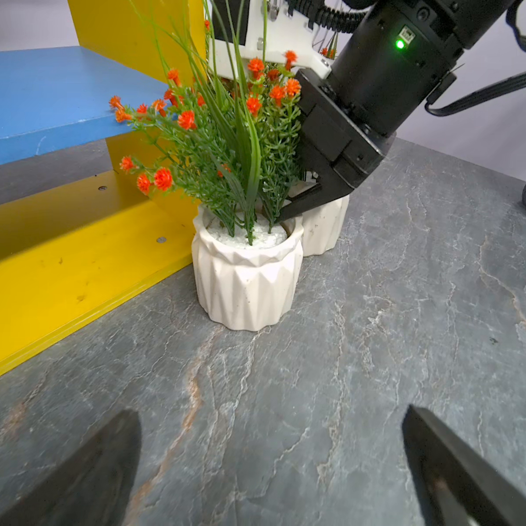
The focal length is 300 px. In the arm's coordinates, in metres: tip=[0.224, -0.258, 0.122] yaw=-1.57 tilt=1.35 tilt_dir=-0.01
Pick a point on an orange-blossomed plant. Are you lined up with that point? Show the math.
Orange-blossomed plant: pixel (226, 126)
Going straight down, the gripper lands at: (254, 516)
Offset right in the image ≈ -0.025 m
Offset up in the image ≈ 0.131 m
Image right, in the arm's axes = (cos(yaw), sin(yaw)) = (cos(-1.57), sin(-1.57)) = (0.001, -1.000)
Image up, in the arm's axes = (-sin(yaw), cos(yaw)) = (1.000, 0.001)
Move = offset right * image right + offset up * image up = -0.025 * (0.001, -1.000) + 0.131 * (1.000, 0.001) = (0.131, 0.025) m
Goal = tip + move = (0.224, -0.258) + (0.131, 0.025) = (0.355, -0.233) m
Distance to move = sqrt(0.131^2 + 0.025^2) = 0.133 m
Lined up (within 0.02 m)? 0.133 >= 0.02, so no
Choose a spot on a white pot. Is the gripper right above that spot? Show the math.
White pot: pixel (247, 280)
Going straight down, the gripper lands at: (254, 516)
Offset right in the image ≈ -0.010 m
Offset up in the image ≈ 0.111 m
Image right, in the arm's axes = (cos(yaw), sin(yaw)) = (cos(-1.57), sin(-1.57)) = (0.001, -1.000)
Image up, in the arm's axes = (-sin(yaw), cos(yaw)) = (1.000, 0.001)
Move = offset right * image right + offset up * image up = -0.010 * (0.001, -1.000) + 0.111 * (1.000, 0.001) = (0.111, 0.010) m
Goal = tip + move = (0.224, -0.258) + (0.111, 0.010) = (0.335, -0.248) m
Distance to move = sqrt(0.111^2 + 0.010^2) = 0.111 m
Lined up (within 0.02 m)? 0.111 >= 0.02, so no
